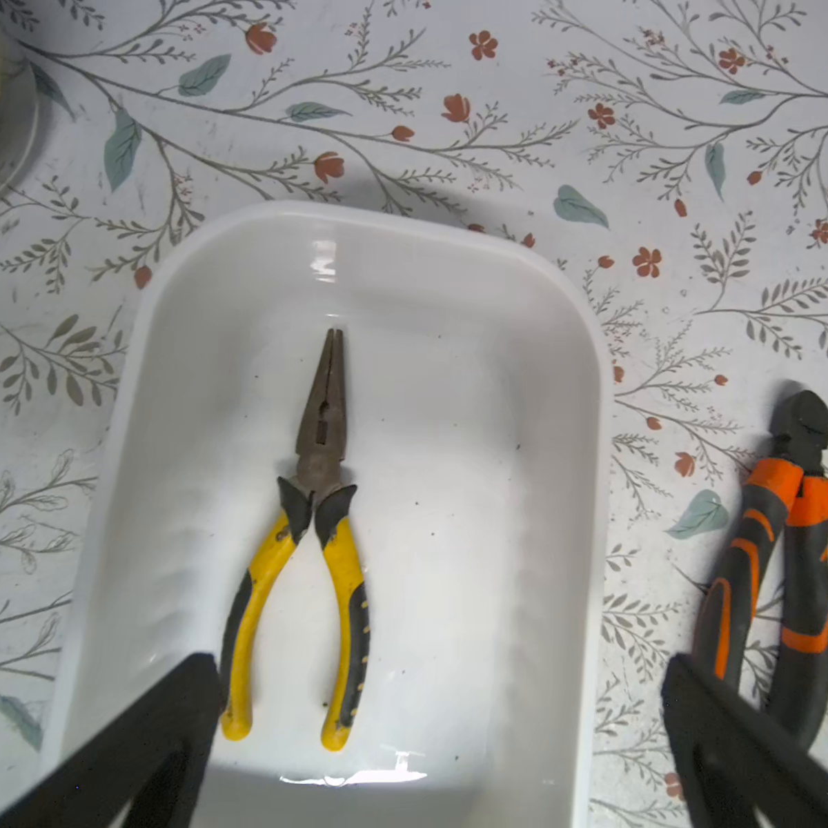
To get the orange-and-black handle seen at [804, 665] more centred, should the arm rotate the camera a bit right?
yes
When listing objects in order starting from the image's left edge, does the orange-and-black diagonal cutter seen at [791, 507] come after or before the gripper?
after
